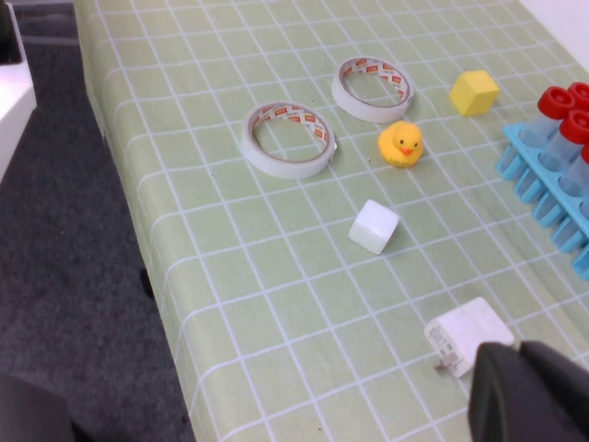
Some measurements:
Input: Could you estimate how far the surface at (313,374) is from the camera, in cm?
Output: 43.3cm
Input: Could you estimate how far the surface at (236,139) is from the camera, in cm?
Output: 56.7cm
Input: Could you estimate how far the white charger @ (468,334) is from the camera, in cm?
Output: 45.2cm
Input: Could you estimate how far the surface at (78,287) is from the camera, in cm?
Output: 127.7cm
Input: Could you estimate how far the surface at (75,323) is from the camera, in cm?
Output: 122.6cm
Input: Could you estimate how far the surface at (54,340) is from the camera, in cm?
Output: 119.9cm
Input: What's the extra depth of the surface at (507,17) beyond the surface at (263,263), in cm?
Output: 30.0cm
Input: Please give distance of the surface at (263,263) from the white charger @ (468,334). Measure in cm.
Output: 17.9cm
